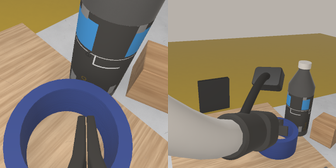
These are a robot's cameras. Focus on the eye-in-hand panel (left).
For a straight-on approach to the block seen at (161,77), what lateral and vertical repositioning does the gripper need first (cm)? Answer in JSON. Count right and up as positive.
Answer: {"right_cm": 7.9, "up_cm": 0.4}
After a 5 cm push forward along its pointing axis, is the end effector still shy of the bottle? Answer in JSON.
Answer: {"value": false}
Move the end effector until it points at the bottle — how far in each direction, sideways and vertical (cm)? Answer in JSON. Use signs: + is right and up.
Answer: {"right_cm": 2.1, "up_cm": 7.4}
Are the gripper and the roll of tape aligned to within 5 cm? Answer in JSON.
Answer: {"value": true}
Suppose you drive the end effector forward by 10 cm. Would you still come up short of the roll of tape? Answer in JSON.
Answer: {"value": false}
